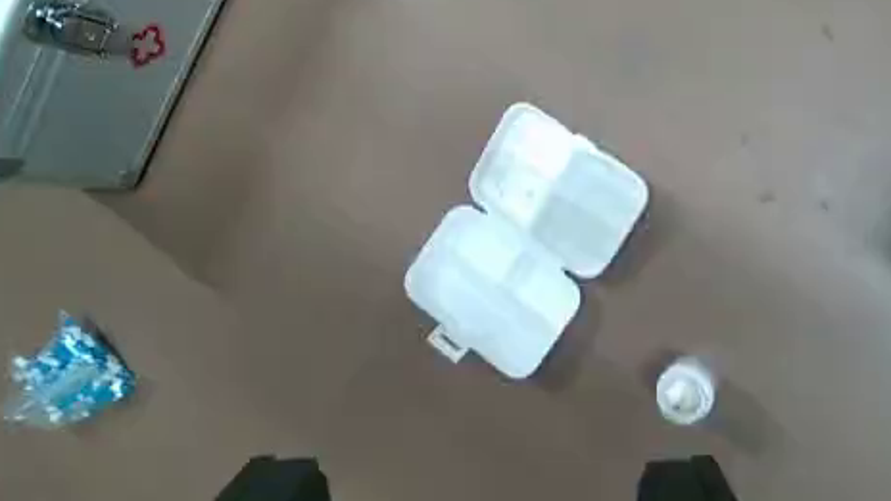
Which of the bottle at (684, 388) or the open box at (529, 244) would be the wrong answer to 'which is bigger in real life?'
Answer:
the bottle
Would someone be mistaken to describe the open box at (529, 244) as smaller than the bottle at (684, 388)?
Answer:
yes
